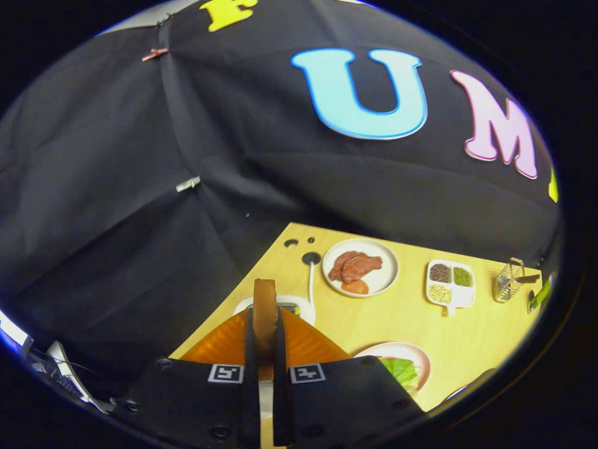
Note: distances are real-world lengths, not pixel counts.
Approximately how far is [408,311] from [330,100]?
59.3 cm

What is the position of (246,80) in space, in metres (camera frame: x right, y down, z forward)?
(-0.123, -0.465, 0.421)

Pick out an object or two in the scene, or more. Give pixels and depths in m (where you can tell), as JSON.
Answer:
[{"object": "white toaster", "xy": [299, 307], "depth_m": 0.274}, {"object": "white plate", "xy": [387, 277], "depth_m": 0.477}, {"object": "white divided dish", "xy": [450, 284]}, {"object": "small wire basket", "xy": [508, 282]}, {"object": "pinkish plate", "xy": [421, 362]}]

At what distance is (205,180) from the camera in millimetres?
724

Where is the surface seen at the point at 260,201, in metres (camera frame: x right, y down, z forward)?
(-0.140, -0.097, 0.741)

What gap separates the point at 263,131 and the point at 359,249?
1.564 feet

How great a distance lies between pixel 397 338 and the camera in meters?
0.332

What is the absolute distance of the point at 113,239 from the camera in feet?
1.488

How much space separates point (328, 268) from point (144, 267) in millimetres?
623

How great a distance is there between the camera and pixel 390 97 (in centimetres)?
34.7

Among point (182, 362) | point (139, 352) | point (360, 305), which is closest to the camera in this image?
point (182, 362)

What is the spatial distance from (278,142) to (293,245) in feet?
1.201

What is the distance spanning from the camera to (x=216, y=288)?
82.6 centimetres

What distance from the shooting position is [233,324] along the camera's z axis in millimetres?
114

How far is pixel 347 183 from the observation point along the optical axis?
56.4 cm

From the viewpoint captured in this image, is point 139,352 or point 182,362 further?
point 139,352

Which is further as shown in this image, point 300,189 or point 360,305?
point 300,189

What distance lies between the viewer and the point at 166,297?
62.7 centimetres
